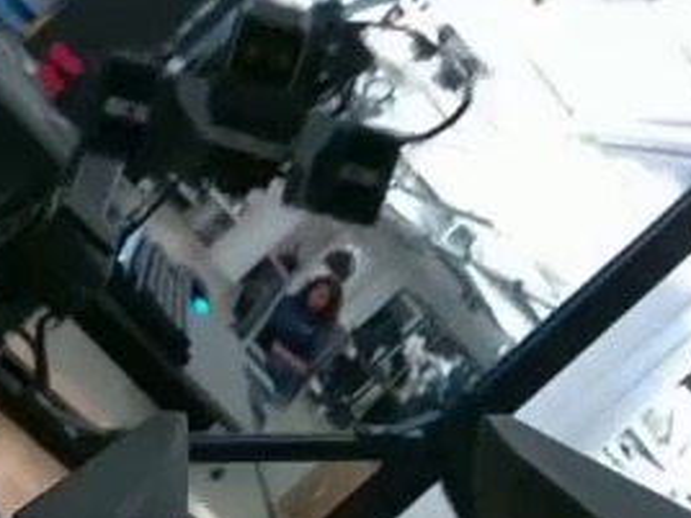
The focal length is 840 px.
the spot at pixel <341, 490> depth from viewpoint:
77.2 cm
the spot at pixel <29, 320> depth from viewpoint:
67.4 cm
the spot at pixel <687, 132> depth from viewpoint:
416.7 cm
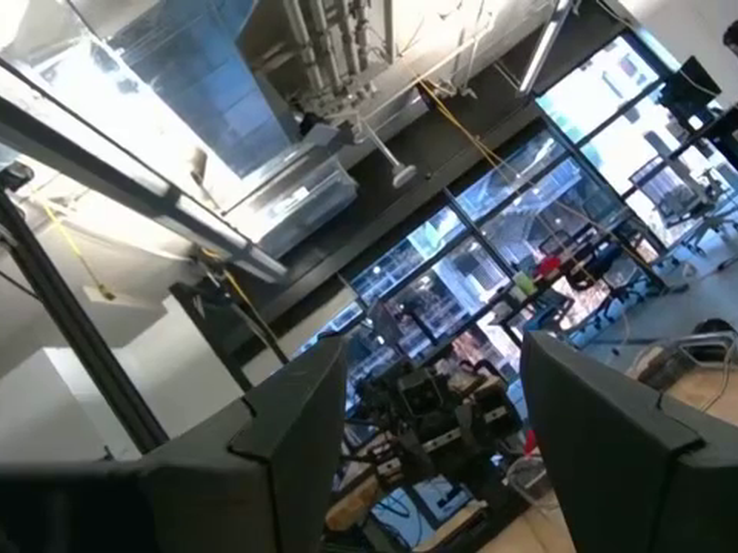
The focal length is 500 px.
the spot at pixel <323, 186> depth from viewpoint:
454.8 cm
the spot at pixel <689, 261> depth from viewpoint:
430.2 cm
the spot at pixel <678, 178> depth from viewpoint:
435.1 cm
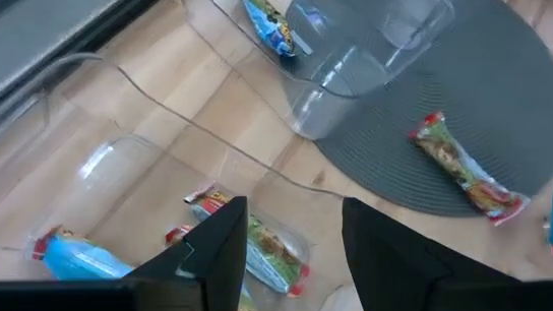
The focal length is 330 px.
the spot at pixel <277, 262> depth from viewpoint:
27.2 cm
the spot at pixel <287, 74> depth from viewpoint:
37.8 cm
the spot at pixel <41, 246> depth from viewpoint:
26.4 cm
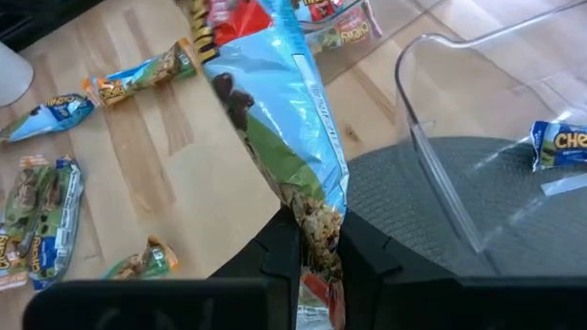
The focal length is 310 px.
the spot at pixel <258, 218> depth from viewpoint:
27.9 cm
the spot at pixel <82, 229> depth from viewpoint:
31.0 cm
the spot at pixel <125, 157> depth from viewpoint:
33.0 cm
